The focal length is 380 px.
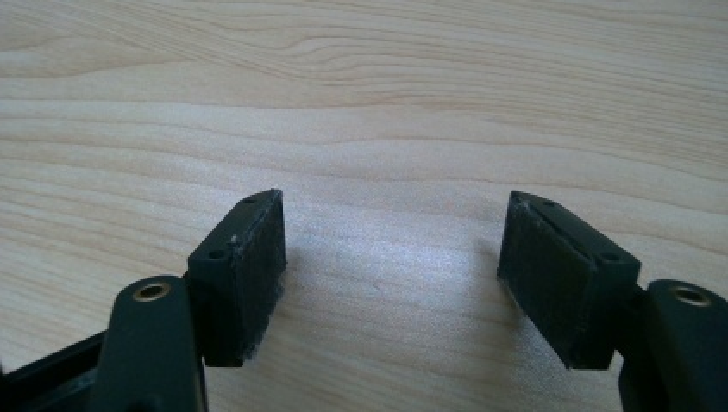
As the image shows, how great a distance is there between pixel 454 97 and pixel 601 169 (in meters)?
0.054

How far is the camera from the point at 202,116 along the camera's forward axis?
13.1cm

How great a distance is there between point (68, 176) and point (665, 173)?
0.191 meters

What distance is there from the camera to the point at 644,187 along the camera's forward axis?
117 mm

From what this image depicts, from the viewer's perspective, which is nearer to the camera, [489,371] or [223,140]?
[489,371]

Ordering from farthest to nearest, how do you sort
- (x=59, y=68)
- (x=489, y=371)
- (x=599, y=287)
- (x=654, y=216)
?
(x=59, y=68) > (x=654, y=216) > (x=489, y=371) > (x=599, y=287)

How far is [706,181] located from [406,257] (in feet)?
0.328

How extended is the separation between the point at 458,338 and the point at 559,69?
11.0 cm

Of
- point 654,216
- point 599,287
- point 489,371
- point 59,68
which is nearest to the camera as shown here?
point 599,287

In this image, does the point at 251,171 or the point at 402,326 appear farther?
the point at 251,171

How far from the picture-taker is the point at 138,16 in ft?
0.516

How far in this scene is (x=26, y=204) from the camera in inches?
4.47

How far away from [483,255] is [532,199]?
2.6 centimetres

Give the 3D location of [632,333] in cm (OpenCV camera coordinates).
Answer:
(4.4, 2.1, 6.1)

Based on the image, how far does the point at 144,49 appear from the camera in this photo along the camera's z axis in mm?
147

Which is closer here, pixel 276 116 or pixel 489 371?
pixel 489 371

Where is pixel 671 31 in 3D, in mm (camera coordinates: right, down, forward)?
(126, -71, 153)

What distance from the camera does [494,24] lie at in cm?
15.4

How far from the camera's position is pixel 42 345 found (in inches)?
3.69

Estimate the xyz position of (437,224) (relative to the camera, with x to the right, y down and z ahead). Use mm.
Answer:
(22, 6, 111)

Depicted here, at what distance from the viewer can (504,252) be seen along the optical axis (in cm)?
9.7

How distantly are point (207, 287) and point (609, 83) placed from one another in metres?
0.152

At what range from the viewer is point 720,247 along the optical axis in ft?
0.354
